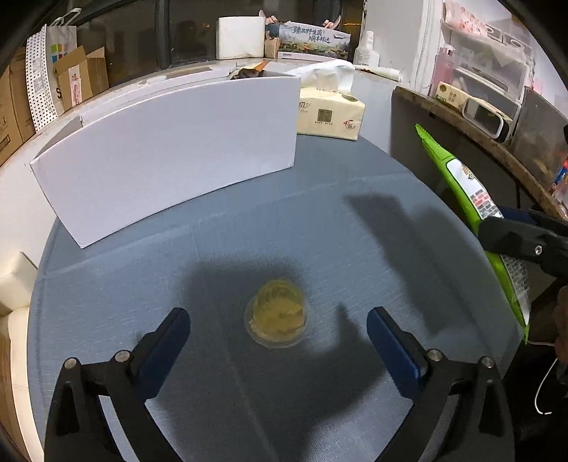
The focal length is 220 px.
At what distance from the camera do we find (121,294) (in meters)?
0.147

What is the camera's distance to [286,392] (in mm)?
115

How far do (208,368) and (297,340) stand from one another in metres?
0.062

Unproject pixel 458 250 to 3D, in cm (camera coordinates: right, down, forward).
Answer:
(21.4, 0.5, 19.8)

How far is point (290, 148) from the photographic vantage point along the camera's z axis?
0.806 ft

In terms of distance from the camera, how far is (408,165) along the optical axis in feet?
2.482

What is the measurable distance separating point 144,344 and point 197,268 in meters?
0.105

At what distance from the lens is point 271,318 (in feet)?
0.476

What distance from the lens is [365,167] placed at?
0.949 ft

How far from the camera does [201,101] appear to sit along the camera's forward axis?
0.151m

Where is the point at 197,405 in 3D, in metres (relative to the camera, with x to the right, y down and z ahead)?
(-0.051, 0.100, 0.104)

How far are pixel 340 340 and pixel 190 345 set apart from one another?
0.104m

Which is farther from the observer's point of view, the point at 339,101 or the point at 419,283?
the point at 339,101

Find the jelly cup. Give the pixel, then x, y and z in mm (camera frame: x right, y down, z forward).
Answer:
[276,317], at (-2, 49, 146)

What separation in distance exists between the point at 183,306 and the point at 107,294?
0.259 feet

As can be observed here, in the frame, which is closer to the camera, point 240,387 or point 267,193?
point 240,387

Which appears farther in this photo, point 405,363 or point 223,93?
point 223,93

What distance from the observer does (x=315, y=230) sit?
20.3 centimetres
